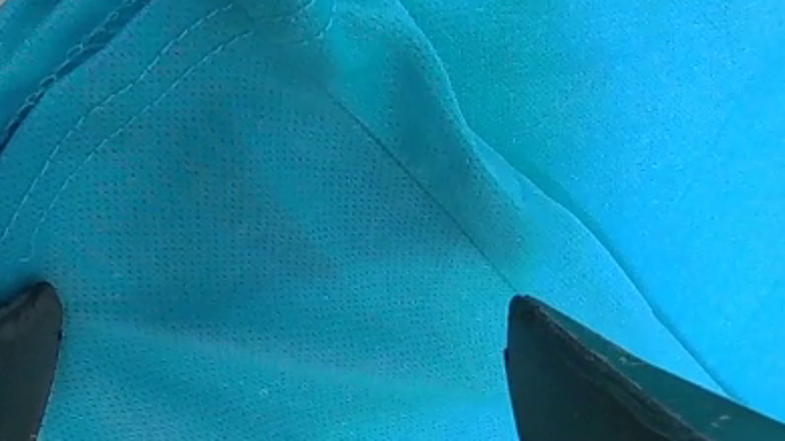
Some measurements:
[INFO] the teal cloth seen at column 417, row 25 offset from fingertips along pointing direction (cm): 4.8
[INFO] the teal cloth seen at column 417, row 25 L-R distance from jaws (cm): right: 2.7
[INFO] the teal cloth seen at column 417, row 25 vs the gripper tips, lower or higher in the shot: higher
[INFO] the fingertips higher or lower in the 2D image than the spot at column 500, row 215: lower
